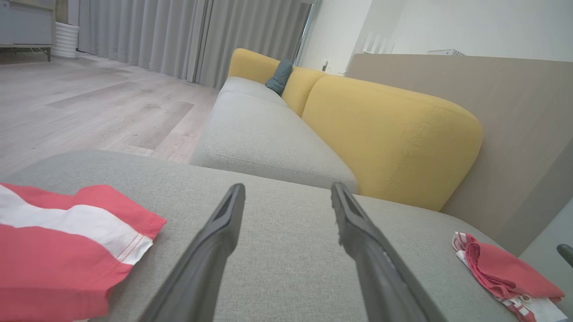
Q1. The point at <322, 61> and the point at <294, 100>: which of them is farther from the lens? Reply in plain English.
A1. Of the point at <322, 61> and the point at <294, 100>, the more remote from the camera is the point at <322, 61>.

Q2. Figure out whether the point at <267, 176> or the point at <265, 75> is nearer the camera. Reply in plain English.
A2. From the camera's viewpoint, the closer of the point at <265, 75> and the point at <267, 176> is the point at <267, 176>.

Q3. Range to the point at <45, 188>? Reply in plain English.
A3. The camera depth at the point at <45, 188> is 27.2 centimetres.

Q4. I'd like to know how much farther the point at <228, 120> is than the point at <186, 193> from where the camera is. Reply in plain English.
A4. From the viewpoint, the point at <228, 120> is farther than the point at <186, 193> by approximately 49.0 centimetres.

